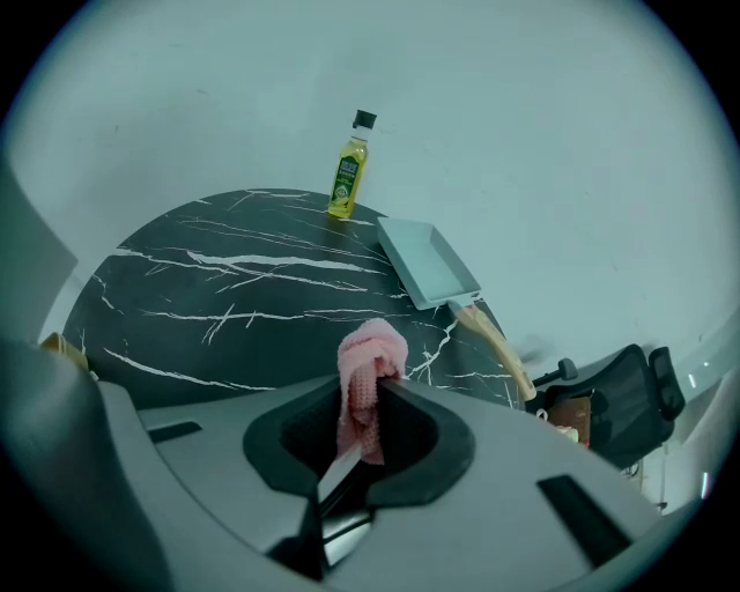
* **the cloth near [368, 369] depth:** 0.09 metres
* **the bottle near [348, 168] depth:** 0.28 metres
* **the spot at [446, 313] depth:** 0.29 metres
* **the spot at [353, 282] depth:** 0.26 metres
* **the spot at [471, 356] depth:** 0.25 metres
* **the spot at [215, 301] depth:** 0.18 metres
* **the spot at [300, 379] camera range:** 0.16 metres
* **the spot at [249, 191] depth from viewpoint:** 0.33 metres
